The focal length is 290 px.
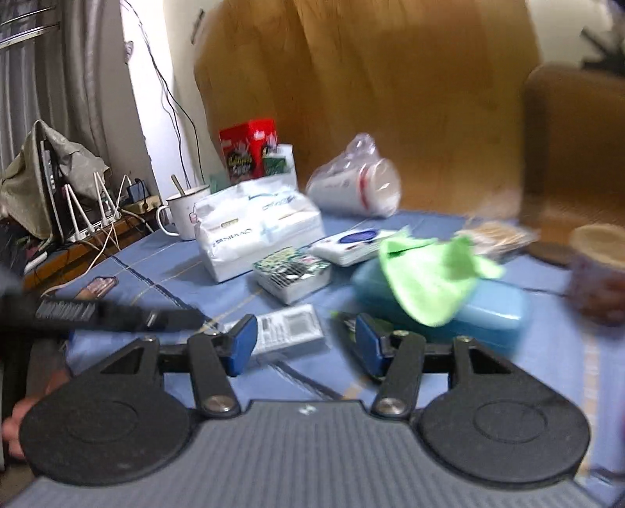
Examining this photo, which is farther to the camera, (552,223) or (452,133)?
(452,133)

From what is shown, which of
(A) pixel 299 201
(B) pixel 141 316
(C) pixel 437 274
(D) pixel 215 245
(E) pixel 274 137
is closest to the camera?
(B) pixel 141 316

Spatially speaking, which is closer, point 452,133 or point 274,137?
point 452,133

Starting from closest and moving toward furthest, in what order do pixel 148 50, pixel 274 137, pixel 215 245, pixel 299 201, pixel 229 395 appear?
pixel 229 395 → pixel 215 245 → pixel 299 201 → pixel 274 137 → pixel 148 50

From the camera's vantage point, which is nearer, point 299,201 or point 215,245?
point 215,245

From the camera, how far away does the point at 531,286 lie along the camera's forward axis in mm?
199

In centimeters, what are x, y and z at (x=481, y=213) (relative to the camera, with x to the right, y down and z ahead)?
(26.2, -5.5, 37.2)

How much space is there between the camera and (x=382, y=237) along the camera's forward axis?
0.892 ft

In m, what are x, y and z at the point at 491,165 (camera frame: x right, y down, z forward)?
(0.289, -0.131, 0.368)

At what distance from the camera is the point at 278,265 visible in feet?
0.954

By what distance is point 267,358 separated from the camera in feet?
0.661

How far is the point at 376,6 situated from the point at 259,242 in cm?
42.9

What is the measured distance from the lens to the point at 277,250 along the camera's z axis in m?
0.347

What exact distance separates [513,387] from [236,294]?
0.274 metres

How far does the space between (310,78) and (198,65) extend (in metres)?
0.354

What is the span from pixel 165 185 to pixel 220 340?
79.4cm

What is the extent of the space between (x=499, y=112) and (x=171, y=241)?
0.611m

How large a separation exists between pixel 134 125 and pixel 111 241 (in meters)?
0.340

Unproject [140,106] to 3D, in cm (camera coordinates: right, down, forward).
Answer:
(-46.2, -40.6, 64.9)

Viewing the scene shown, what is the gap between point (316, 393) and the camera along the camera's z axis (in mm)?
167

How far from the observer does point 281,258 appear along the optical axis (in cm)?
30.3

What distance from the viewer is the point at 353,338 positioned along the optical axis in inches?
7.95

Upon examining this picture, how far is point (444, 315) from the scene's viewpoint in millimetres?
158
